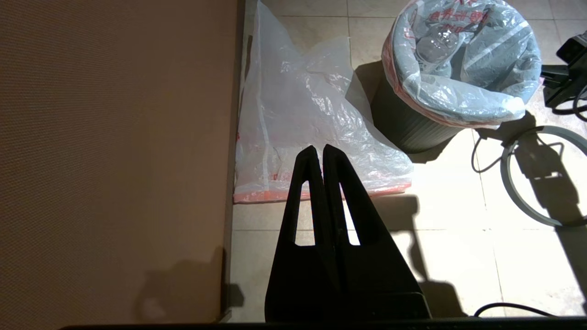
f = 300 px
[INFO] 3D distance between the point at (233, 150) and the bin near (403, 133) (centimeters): 38.6
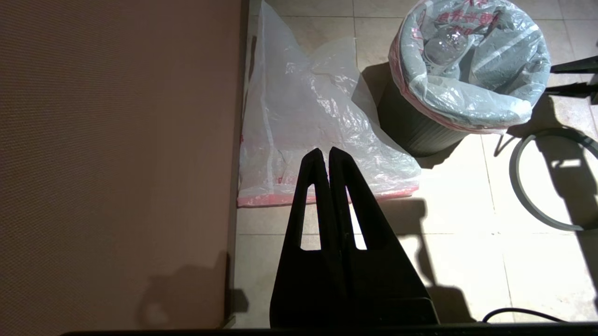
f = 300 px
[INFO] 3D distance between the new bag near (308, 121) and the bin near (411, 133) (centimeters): 21.9
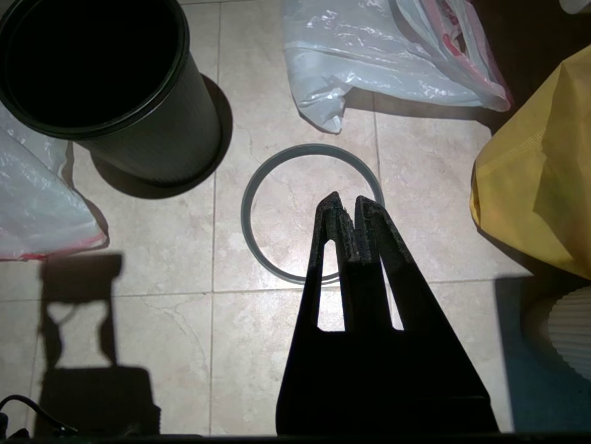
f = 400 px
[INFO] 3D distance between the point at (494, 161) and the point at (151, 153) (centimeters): 52.6
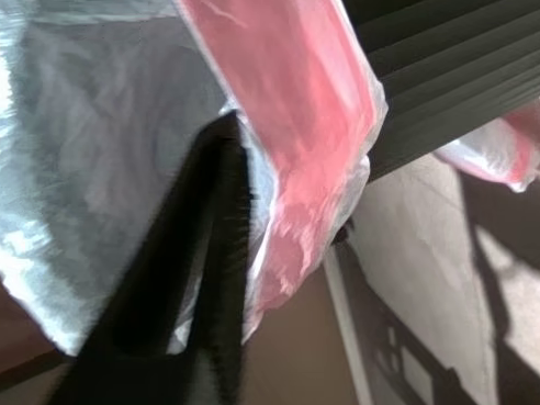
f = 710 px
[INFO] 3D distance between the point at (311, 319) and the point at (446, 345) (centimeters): 35.6
